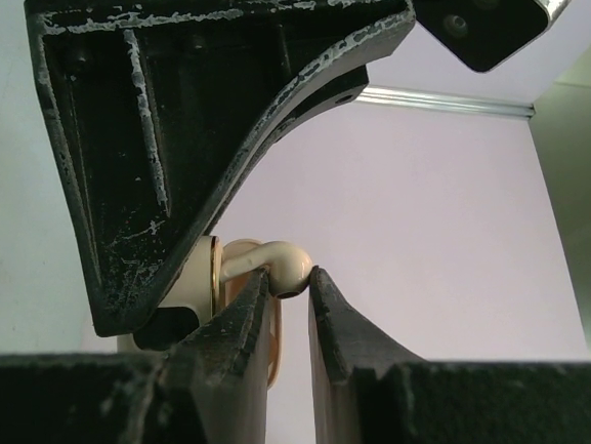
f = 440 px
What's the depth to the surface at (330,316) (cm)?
9.7 cm
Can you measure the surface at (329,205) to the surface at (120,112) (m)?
0.763 m
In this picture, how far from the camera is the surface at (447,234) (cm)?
86.6 cm
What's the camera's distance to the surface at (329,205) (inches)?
34.3 in
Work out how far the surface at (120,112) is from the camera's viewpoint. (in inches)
4.6 in
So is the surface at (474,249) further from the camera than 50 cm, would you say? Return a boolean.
true
